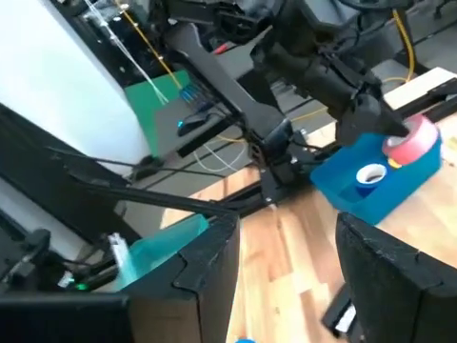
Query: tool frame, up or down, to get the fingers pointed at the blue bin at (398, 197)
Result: You'd move down.
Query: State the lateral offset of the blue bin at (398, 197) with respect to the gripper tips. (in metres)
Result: I'd say 0.191 m to the right.
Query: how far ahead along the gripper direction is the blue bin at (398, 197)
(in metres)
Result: 0.322 m or so.
